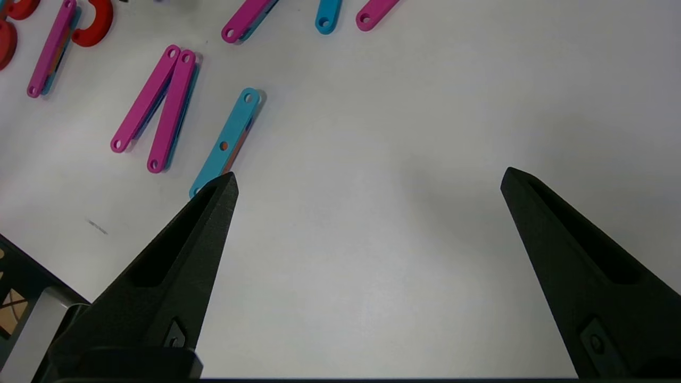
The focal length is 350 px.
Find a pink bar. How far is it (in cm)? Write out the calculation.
Position in the image: (162, 73)
Edge pixels: (115, 151), (178, 46)
Apparent span = √((178 − 115)² + (151 − 46)²) = 122 px
True span ≈ 13.0 cm
Depth = focal length × true span / apparent span = 350 × 13.0 / 122 = 37.3 cm
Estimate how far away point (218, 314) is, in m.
0.315
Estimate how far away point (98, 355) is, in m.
0.061
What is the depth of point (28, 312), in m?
0.463
